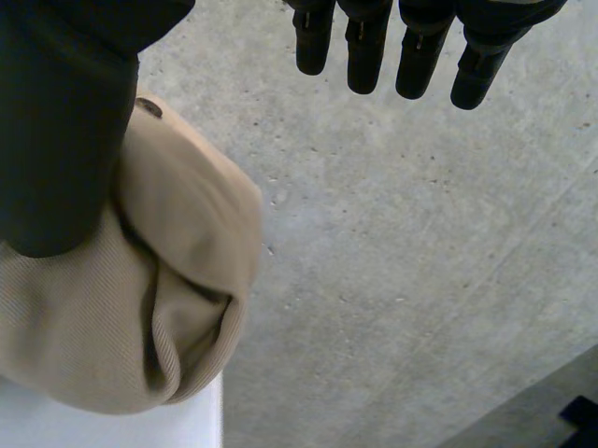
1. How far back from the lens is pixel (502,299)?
72.7 centimetres
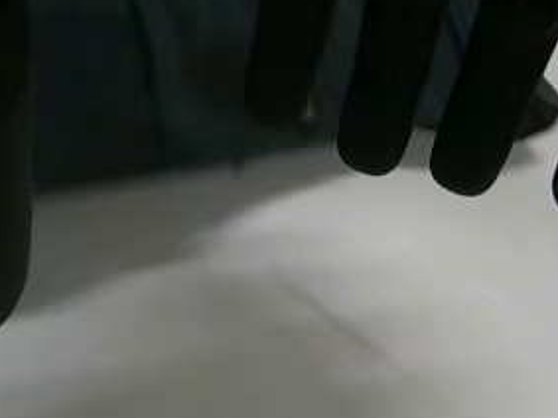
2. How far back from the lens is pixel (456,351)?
25.9 centimetres
